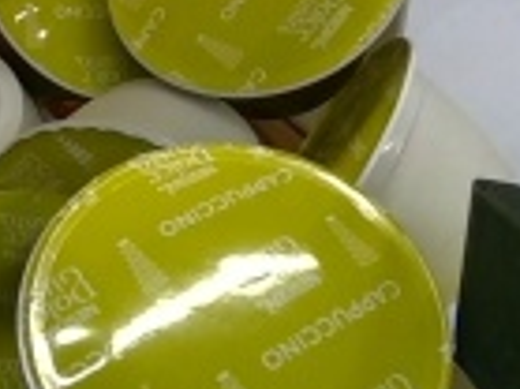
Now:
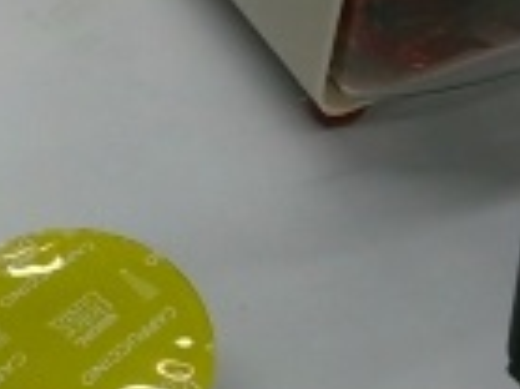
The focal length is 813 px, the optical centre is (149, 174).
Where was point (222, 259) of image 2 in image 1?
out of view
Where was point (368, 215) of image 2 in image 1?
out of view
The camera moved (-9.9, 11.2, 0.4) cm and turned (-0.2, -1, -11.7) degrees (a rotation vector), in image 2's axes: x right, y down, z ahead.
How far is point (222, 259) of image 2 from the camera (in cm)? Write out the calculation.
In image 1: out of view, so can't triangulate
Depth ≈ 19.7 cm
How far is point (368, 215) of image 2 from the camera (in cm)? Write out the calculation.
In image 1: out of view, so can't triangulate
Depth ≈ 20.6 cm
